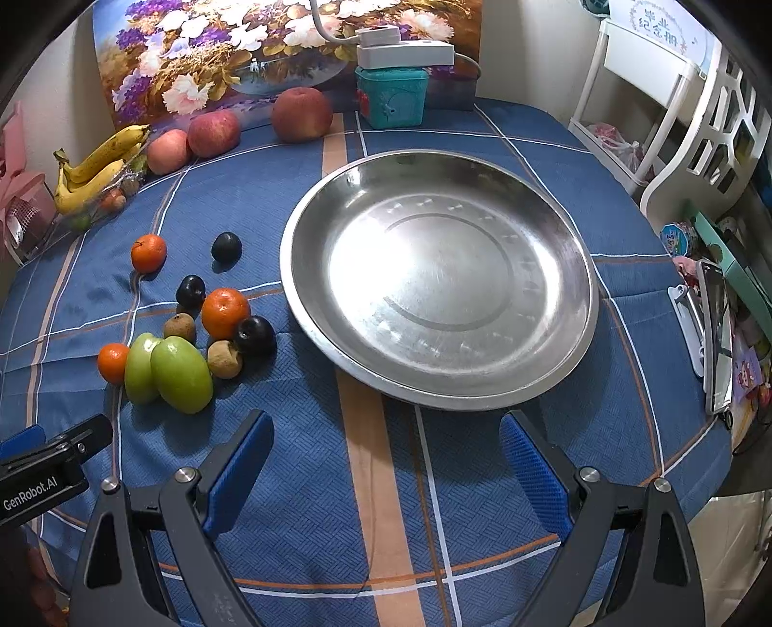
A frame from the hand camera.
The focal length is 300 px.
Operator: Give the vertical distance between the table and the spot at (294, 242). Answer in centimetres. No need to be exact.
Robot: 3 cm
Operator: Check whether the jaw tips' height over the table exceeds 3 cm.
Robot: yes
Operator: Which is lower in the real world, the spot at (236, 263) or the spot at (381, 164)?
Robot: the spot at (236, 263)
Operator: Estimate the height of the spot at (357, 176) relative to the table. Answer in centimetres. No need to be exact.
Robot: 2 cm
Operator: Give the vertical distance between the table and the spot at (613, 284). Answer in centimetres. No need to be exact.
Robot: 0 cm
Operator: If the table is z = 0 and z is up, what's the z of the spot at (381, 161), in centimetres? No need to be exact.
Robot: 3 cm
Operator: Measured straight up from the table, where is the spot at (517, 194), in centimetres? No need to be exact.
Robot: 2 cm
